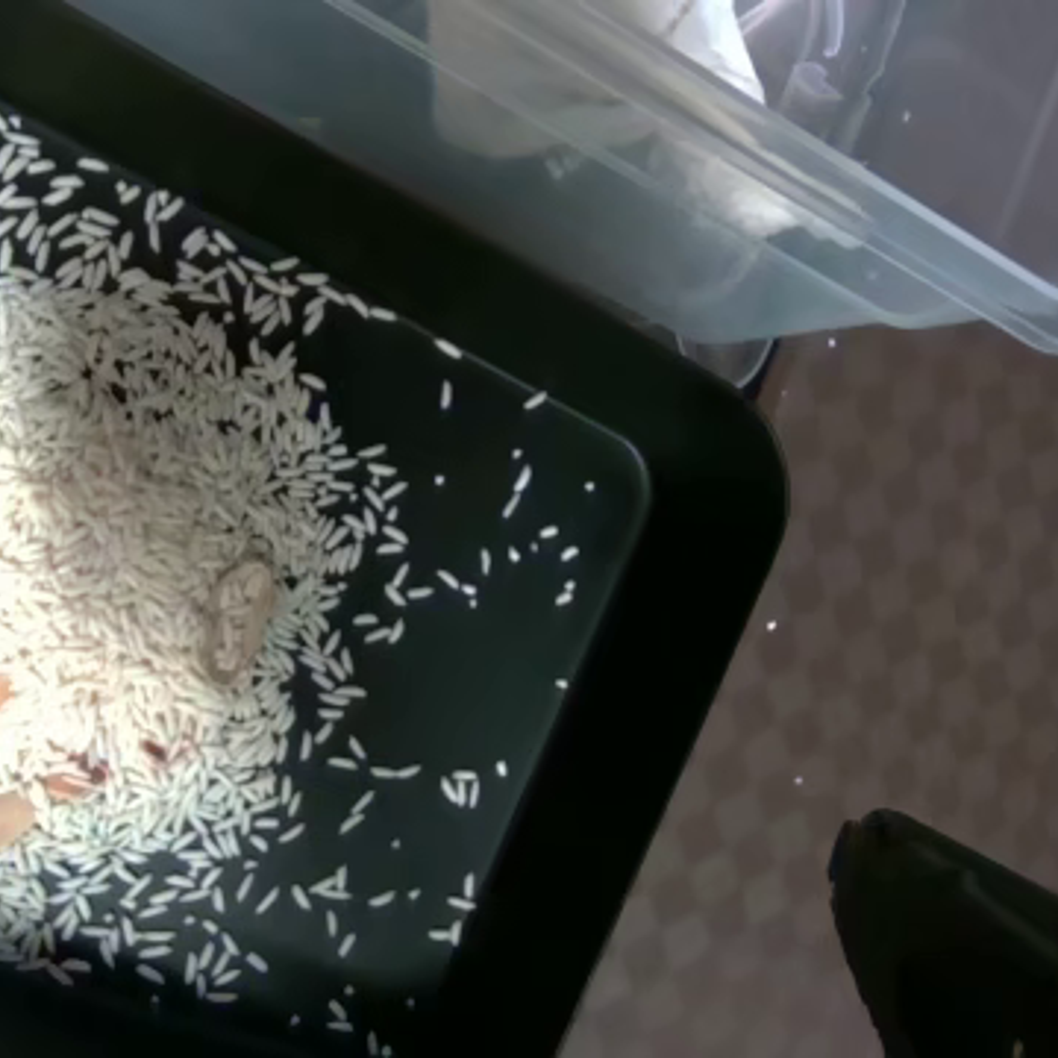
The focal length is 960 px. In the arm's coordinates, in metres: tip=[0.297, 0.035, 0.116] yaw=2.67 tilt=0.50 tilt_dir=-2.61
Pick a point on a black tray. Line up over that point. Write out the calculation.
Black tray: at (204, 151)
Spot straight below the gripper: (236, 662)
Gap right in the picture ≈ -0.010 m
Gap up in the picture ≈ 0.106 m
Picture right, in the arm's axes = (cos(yaw), sin(yaw)) = (cos(2.67), sin(2.67)) = (-0.891, 0.454)
Picture up, in the arm's axes = (-sin(yaw), cos(yaw)) = (-0.454, -0.891)
Move = gap right × picture right + gap up × picture up = -0.010 × (-0.891, 0.454) + 0.106 × (-0.454, -0.891) = (-0.039, -0.099) m
Goal = tip + move = (0.297, 0.035) + (-0.039, -0.099) = (0.258, -0.064) m
Length of the move = √((-0.039)² + (-0.099)²) = 0.106 m
Lined up already (within 0.02 m)? 0.106 ≥ 0.02, so no
